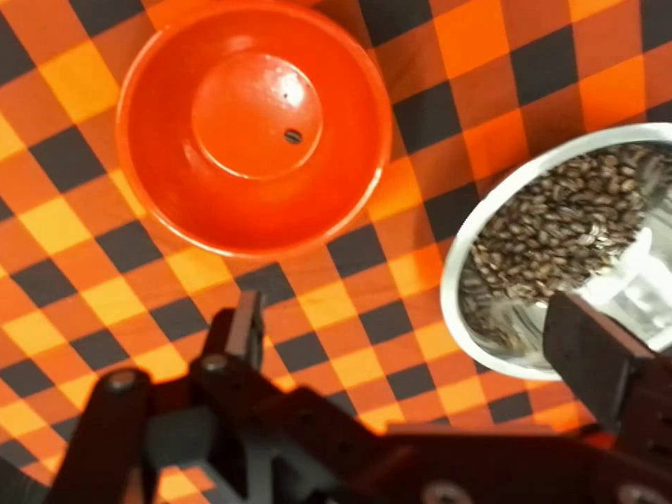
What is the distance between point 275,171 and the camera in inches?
13.78

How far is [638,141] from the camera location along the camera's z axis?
287 mm

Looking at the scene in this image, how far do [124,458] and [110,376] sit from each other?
0.96 inches

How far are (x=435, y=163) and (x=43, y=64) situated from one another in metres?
0.271

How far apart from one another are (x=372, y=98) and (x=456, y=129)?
0.102 meters

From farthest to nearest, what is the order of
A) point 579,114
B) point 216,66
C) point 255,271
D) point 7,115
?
1. point 255,271
2. point 579,114
3. point 7,115
4. point 216,66

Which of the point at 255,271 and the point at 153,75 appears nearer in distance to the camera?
the point at 153,75

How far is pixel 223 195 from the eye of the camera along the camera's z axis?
0.344m

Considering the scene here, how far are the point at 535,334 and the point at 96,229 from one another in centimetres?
34.2

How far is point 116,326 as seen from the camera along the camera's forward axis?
0.433 metres

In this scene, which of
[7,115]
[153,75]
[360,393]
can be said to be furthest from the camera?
[360,393]

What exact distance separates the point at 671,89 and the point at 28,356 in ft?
1.796

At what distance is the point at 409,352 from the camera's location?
18.64 inches

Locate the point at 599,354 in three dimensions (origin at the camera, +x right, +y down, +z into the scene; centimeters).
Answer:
(6.8, 2.7, 13.7)

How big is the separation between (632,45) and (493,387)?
312mm

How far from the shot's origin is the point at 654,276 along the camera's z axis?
366 mm

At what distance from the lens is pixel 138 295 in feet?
1.368

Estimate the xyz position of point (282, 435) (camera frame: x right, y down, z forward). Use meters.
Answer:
(-0.009, 0.031, 0.087)

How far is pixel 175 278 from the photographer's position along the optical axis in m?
0.411

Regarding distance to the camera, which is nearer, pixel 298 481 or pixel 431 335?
pixel 298 481

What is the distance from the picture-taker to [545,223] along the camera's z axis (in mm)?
373

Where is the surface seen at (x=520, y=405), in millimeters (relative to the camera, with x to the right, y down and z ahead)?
(182, 152, 520)
